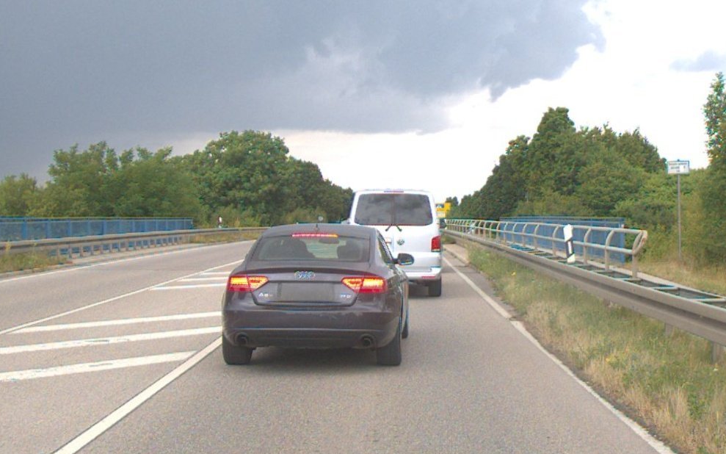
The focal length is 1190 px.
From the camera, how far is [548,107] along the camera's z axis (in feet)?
230

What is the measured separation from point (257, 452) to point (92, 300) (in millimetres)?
13535

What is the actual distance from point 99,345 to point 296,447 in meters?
6.71

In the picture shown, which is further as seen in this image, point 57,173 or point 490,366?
point 57,173

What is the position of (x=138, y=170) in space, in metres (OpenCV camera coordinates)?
(-11.45, -2.76, 61.15)

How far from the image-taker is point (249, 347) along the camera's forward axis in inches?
475

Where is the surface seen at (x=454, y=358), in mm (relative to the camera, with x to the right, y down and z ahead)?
(978, 1341, 12628)

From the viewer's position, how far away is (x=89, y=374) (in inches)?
452

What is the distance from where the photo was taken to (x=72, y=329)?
51.6 ft

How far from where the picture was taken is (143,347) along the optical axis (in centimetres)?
1369

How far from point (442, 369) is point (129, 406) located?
3.43 metres

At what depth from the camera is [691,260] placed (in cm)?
2966

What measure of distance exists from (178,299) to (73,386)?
10862 mm

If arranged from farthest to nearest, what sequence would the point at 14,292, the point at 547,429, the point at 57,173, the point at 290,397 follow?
1. the point at 57,173
2. the point at 14,292
3. the point at 290,397
4. the point at 547,429

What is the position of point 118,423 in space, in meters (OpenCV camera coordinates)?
(-1.77, 1.36, 8.71)

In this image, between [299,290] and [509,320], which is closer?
[299,290]

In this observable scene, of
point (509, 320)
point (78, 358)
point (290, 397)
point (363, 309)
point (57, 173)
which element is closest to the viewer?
point (290, 397)

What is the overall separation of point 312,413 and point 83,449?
1.92 m

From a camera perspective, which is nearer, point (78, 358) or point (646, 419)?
point (646, 419)

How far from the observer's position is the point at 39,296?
22.2 meters

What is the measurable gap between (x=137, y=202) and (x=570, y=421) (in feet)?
179

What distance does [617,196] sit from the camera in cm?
6331

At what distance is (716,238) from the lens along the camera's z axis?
2700 cm
